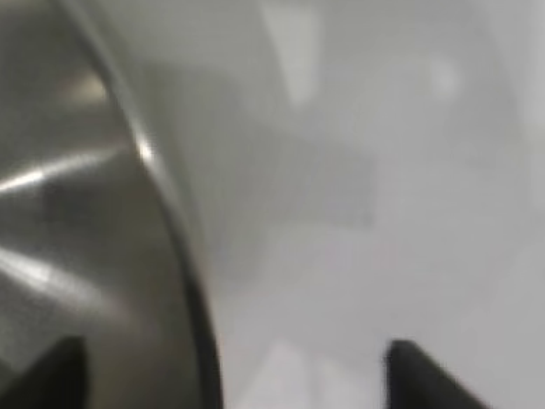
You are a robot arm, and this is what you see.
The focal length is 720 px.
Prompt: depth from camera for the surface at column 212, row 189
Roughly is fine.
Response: 0.20 metres

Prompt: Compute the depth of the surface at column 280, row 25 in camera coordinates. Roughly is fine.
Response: 0.19 metres

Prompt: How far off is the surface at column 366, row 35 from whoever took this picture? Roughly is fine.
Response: 0.18 metres

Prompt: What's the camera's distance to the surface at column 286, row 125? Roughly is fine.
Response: 0.19 metres

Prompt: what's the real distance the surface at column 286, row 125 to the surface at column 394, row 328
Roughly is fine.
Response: 0.06 metres

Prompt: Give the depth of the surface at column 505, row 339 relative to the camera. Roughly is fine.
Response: 0.20 metres

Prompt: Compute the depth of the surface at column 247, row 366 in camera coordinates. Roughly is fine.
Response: 0.21 metres

